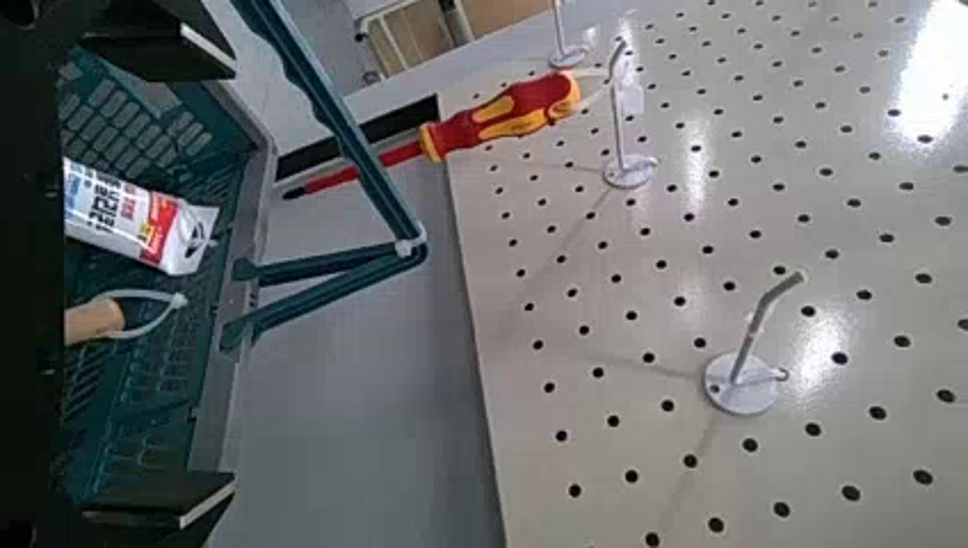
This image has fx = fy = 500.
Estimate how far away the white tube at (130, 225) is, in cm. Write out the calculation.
Actual size: about 4.2 cm
Opposite edges: (121, 255), (143, 190)
Size in pixels = sqrt((143 - 121)^2 + (255 - 190)^2) = 69 px
Distance = focal length * actual size / size in pixels = 500 * 4.2 / 69 = 30.4 cm
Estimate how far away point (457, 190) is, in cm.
40.9
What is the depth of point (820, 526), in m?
0.21
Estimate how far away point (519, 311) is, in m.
0.32
